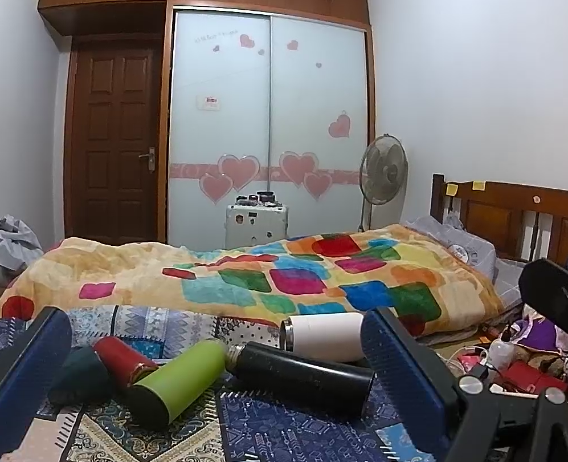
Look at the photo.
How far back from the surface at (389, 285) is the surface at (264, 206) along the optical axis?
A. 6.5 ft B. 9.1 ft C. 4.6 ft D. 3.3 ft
D. 3.3 ft
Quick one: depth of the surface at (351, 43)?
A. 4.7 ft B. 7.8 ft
B. 7.8 ft
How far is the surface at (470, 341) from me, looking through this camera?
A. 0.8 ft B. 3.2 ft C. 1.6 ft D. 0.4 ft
B. 3.2 ft
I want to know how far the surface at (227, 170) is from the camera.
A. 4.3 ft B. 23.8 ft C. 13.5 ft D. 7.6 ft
D. 7.6 ft
